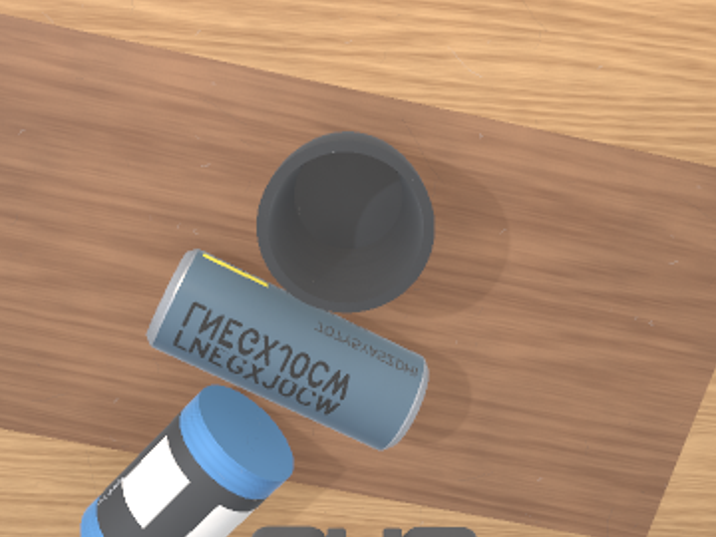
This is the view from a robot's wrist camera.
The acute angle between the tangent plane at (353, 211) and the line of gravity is 90 deg.
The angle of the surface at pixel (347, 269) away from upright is 9 deg.
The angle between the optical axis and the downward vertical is 19 deg.
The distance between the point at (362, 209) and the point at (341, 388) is 3.5 inches.
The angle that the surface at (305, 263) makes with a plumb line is 7 deg.
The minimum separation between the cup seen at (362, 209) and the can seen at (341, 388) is 0.7 inches.
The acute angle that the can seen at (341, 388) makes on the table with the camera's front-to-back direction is 64 deg.
